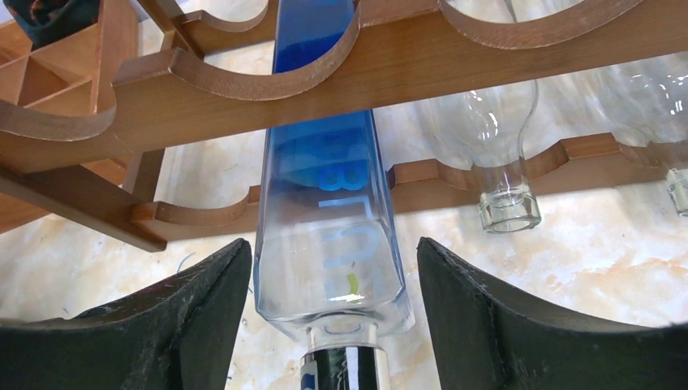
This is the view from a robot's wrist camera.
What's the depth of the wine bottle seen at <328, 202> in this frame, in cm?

It's roughly 15.4 centimeters from the lens.

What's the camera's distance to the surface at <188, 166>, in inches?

Its depth is about 12.2 inches.

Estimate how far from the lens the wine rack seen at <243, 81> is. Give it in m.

Roughly 0.140 meters from the viewpoint.

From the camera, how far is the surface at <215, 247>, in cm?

Close to 26.7 centimeters.

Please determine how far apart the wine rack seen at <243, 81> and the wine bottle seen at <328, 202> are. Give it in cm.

That's roughly 6.1 centimeters.

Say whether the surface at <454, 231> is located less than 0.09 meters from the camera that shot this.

No

